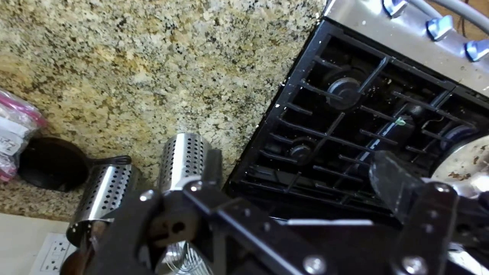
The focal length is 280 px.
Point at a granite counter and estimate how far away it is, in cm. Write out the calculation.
Pixel: (152, 68)
Endpoints: (10, 91), (276, 91)
Size in the image = 276 − 10 = 266 px
Physical size ≈ 54.3 cm
Depth = focal length × physical size / size in the image = 280 × 54.3 / 266 = 57.2 cm
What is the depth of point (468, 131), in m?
0.77
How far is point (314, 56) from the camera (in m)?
0.57
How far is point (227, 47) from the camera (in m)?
0.56
